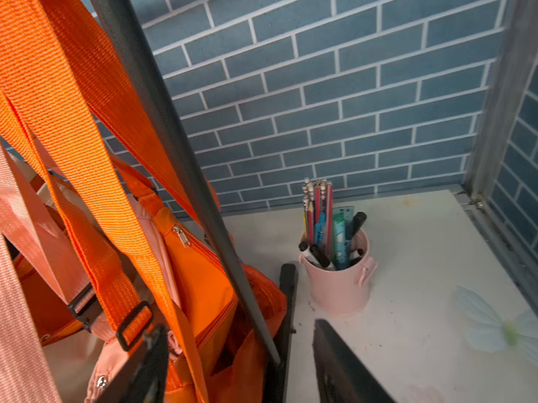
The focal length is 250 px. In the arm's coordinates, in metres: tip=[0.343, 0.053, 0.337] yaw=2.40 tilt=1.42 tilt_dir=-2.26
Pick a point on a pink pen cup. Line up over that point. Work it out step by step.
Pink pen cup: pixel (338, 285)
Spot straight below the gripper: below the picture
Error right in the picture ≈ 0.072 m
Error up in the picture ≈ 0.163 m
Picture right, in the arm's axes = (cos(yaw), sin(yaw)) = (cos(2.40), sin(2.40)) = (-0.737, 0.675)
Picture up, in the arm's axes = (-sin(yaw), cos(yaw)) = (-0.675, -0.737)
Move = error right × picture right + error up × picture up = 0.072 × (-0.737, 0.675) + 0.163 × (-0.675, -0.737) = (-0.163, -0.072) m
New position = tip + move = (0.343, 0.053) + (-0.163, -0.072) = (0.180, -0.019) m
Length of the move = √((-0.163)² + (-0.072)²) = 0.178 m
Already lined up (within 0.02 m)? 0.178 ≥ 0.02, so no
